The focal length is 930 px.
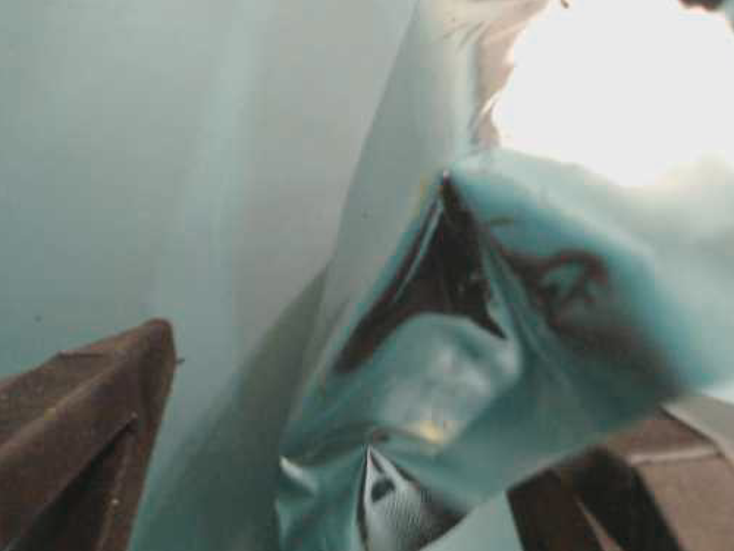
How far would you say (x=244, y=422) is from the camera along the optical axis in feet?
0.536

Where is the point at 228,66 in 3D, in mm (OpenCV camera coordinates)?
(-31, -47, 211)

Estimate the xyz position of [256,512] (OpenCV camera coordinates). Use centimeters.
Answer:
(-1.9, 4.0, 15.5)

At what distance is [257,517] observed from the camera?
0.507ft

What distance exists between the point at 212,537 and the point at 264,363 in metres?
0.033

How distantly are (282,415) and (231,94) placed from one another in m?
0.078

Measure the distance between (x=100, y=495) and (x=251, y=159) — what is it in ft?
0.304

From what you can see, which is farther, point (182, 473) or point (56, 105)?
point (56, 105)

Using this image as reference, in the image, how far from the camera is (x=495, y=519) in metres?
0.161

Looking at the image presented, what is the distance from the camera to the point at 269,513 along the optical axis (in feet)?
0.510

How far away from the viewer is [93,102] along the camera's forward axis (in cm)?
19.9

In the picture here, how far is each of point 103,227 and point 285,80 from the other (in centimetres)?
5.6

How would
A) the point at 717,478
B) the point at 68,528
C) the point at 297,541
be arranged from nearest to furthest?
the point at 717,478 → the point at 68,528 → the point at 297,541

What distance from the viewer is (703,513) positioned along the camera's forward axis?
0.252 ft

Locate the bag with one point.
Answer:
[492, 347]

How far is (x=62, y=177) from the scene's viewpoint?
0.613ft

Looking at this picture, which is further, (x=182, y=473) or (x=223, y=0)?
(x=223, y=0)

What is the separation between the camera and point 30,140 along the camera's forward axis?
191 millimetres
